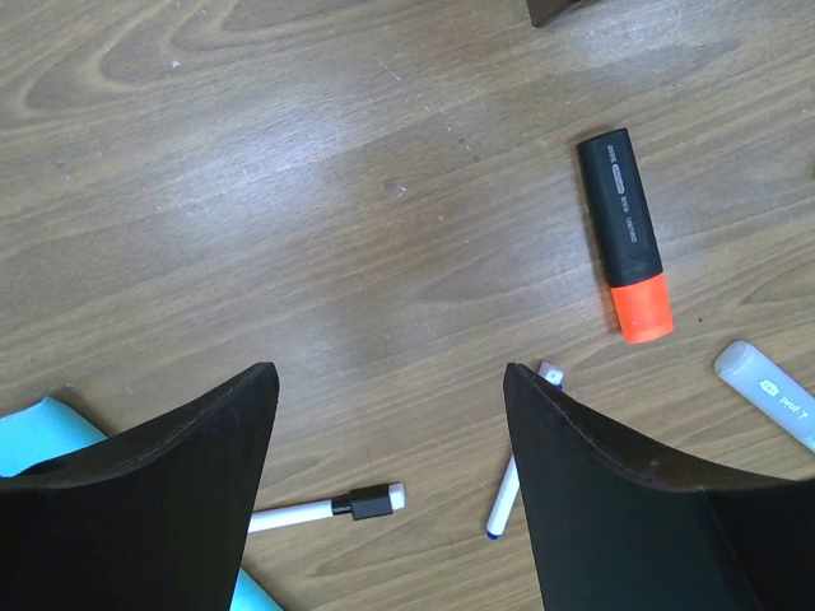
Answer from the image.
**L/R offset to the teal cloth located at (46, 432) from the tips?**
left: 16.8 cm

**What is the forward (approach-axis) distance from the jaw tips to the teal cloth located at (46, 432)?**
approximately 2.6 cm

